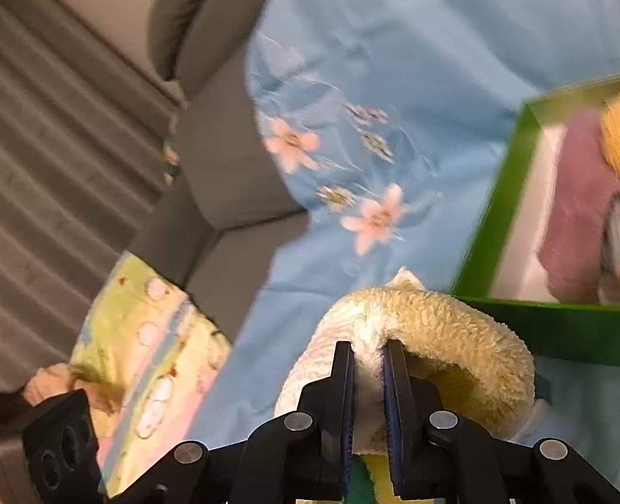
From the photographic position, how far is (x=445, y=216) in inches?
13.60

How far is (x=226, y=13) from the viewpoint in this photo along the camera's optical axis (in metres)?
0.644

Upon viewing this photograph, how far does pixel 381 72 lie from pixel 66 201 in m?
1.438

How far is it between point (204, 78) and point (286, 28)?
0.514m

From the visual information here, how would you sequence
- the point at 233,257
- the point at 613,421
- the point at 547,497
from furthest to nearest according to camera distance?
the point at 233,257
the point at 613,421
the point at 547,497

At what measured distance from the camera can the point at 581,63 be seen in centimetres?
20.4

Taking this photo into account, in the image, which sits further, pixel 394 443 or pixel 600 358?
pixel 600 358

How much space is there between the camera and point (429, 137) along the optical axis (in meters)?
0.390

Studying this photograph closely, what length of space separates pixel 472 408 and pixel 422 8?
342 mm

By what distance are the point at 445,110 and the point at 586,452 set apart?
341 millimetres

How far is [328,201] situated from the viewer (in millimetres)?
554

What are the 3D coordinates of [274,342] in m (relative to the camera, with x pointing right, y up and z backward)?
(-0.046, -0.113, -0.440)

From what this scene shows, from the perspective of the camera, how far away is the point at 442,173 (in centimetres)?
40.3

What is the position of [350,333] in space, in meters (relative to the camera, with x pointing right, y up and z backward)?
(0.012, -0.025, -0.109)

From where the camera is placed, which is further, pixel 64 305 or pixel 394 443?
pixel 64 305

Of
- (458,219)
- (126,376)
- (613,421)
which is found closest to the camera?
(613,421)

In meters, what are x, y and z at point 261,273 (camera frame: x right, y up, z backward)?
(-0.086, -0.037, -0.626)

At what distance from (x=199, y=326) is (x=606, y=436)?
2.122 ft

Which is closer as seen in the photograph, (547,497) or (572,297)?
(547,497)

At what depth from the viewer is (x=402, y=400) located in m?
0.080

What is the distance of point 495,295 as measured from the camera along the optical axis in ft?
0.689

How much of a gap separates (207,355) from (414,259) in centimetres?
38.5

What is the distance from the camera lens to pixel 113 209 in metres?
1.369
